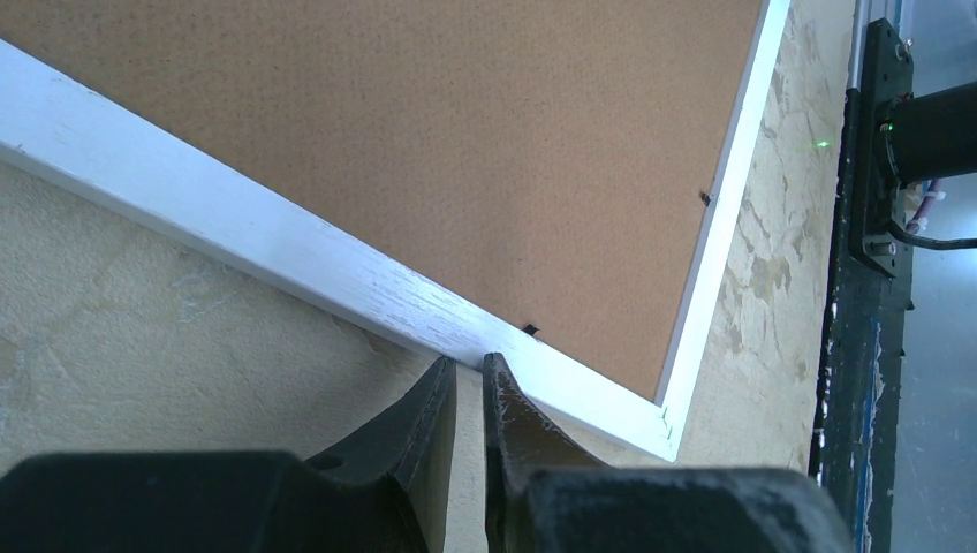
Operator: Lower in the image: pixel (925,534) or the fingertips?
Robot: In the image, pixel (925,534) appears lower than the fingertips.
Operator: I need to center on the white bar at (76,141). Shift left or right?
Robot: The white bar at (76,141)? left.
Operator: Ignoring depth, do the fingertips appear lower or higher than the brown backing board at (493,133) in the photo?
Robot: In the photo, the fingertips appear lower than the brown backing board at (493,133).
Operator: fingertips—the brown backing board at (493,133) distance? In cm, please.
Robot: Looks like 8.2 centimeters.
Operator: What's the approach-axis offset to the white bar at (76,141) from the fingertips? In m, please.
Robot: About 0.016 meters.
